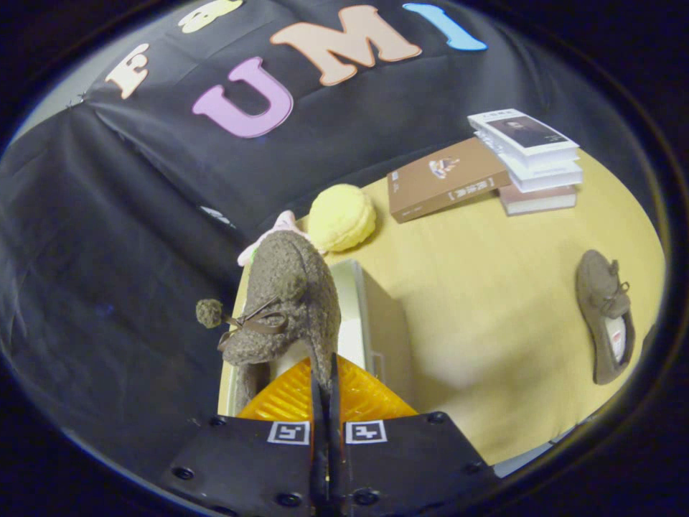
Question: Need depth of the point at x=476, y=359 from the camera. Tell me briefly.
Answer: About 27.3 cm.

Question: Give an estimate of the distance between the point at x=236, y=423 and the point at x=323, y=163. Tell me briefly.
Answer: Around 84.2 cm.

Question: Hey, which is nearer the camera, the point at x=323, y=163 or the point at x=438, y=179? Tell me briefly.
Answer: the point at x=438, y=179

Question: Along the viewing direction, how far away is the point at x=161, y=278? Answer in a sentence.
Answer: I'd estimate 57.9 cm.

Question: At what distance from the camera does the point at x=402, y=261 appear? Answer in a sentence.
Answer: The depth is 45.2 cm.

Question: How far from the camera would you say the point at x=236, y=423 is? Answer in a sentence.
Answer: The camera is 5.8 cm from the point at x=236, y=423.

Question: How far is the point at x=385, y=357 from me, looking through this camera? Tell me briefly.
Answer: 22.3 cm, roughly.

